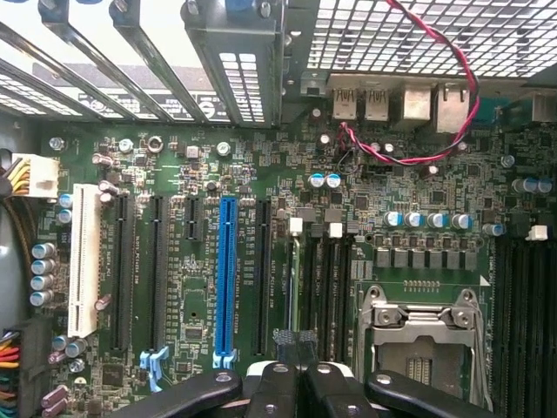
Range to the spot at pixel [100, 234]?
20.6cm

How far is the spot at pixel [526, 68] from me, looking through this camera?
16.1cm

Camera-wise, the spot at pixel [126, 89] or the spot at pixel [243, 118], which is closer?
the spot at pixel [126, 89]

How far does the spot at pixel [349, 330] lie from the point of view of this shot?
20.6cm

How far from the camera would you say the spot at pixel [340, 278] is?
20.5cm

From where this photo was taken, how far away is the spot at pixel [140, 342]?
20.6cm

